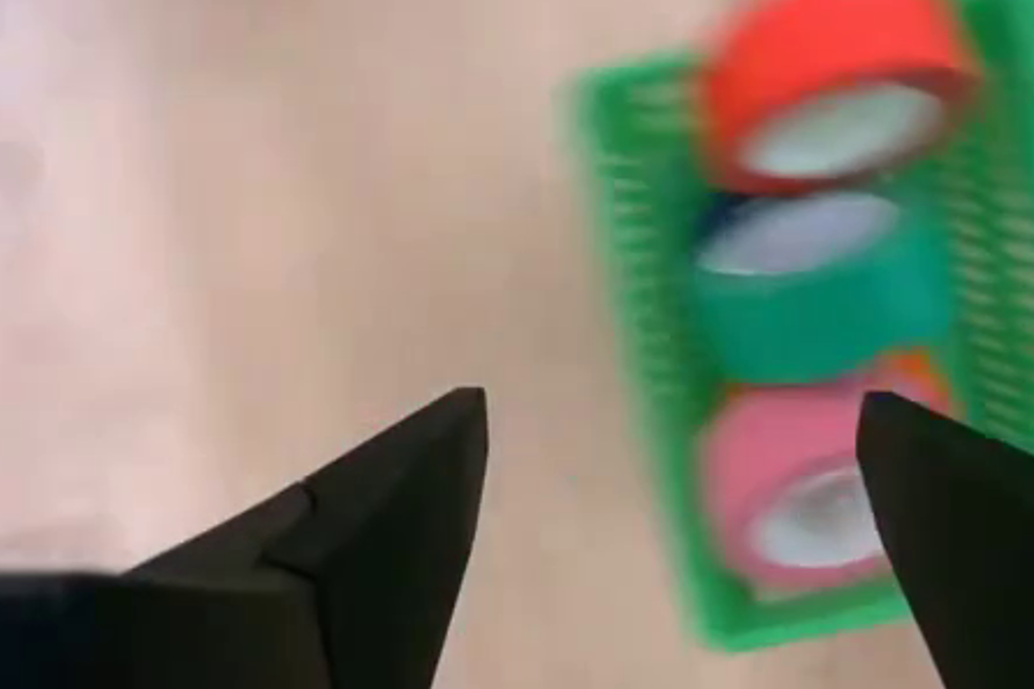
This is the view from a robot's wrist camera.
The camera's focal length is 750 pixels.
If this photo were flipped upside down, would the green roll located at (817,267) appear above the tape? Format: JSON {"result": "yes"}
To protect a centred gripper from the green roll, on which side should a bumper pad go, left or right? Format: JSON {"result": "right"}
